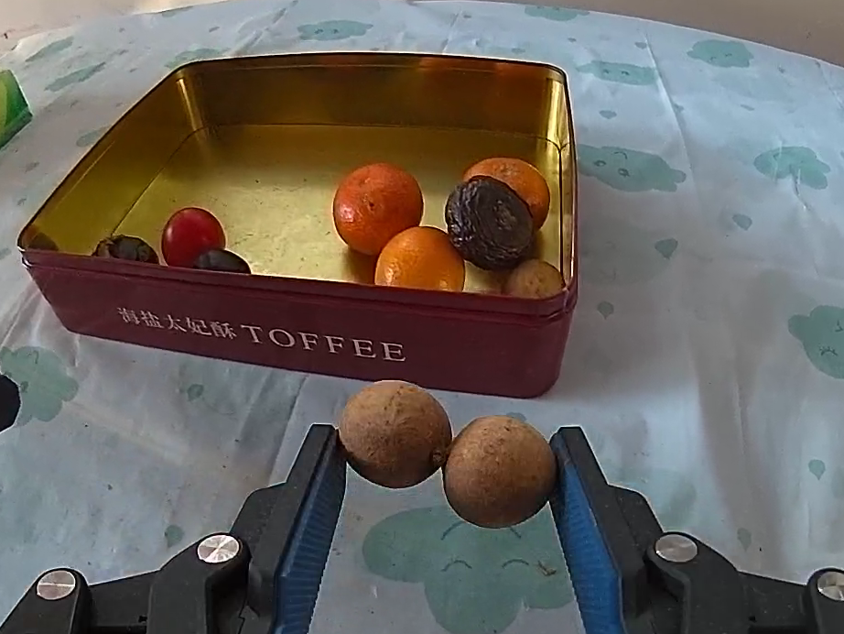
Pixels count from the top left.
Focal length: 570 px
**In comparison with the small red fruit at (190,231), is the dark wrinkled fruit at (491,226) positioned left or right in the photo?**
right

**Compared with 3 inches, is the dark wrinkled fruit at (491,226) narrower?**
yes

